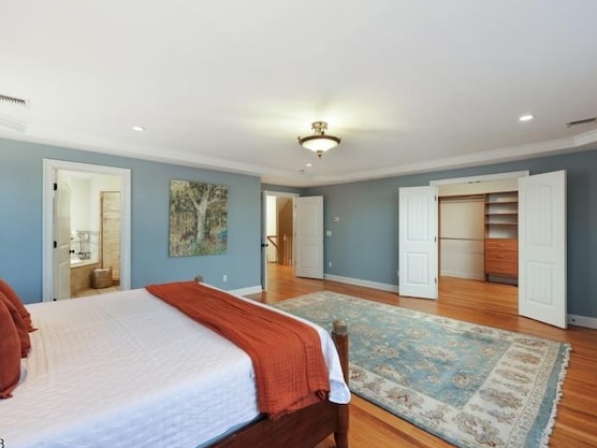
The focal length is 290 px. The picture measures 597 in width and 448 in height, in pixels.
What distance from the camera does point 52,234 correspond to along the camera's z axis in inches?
137

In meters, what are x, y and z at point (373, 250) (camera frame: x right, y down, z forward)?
(1.58, 0.57, 6.30)

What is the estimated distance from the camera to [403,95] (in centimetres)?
248

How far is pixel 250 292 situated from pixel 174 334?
3852mm

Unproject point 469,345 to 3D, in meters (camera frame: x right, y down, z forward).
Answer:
(1.85, 1.31, 3.23)

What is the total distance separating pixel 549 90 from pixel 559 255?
8.12 feet

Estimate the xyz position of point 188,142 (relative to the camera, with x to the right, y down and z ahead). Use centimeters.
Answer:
(-144, -107, 380)

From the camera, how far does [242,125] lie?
3154mm

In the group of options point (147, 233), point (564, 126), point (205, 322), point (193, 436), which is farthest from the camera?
point (147, 233)

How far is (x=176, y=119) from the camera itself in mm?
3000

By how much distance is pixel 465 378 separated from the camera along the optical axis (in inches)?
100

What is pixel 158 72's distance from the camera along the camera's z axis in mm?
2090

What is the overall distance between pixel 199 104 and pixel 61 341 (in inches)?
81.0

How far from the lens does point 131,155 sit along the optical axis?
3964mm

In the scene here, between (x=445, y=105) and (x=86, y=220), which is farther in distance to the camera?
(x=86, y=220)

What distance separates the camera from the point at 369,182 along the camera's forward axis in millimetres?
6375

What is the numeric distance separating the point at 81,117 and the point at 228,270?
3152mm

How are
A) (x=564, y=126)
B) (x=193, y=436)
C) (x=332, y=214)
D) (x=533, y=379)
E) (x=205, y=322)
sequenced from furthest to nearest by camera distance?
(x=332, y=214) → (x=564, y=126) → (x=533, y=379) → (x=205, y=322) → (x=193, y=436)

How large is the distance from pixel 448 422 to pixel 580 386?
4.62 ft

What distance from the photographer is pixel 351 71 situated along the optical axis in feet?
6.86

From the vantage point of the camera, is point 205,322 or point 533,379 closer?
point 205,322

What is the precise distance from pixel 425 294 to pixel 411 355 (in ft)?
8.51

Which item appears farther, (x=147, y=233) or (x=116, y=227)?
(x=116, y=227)
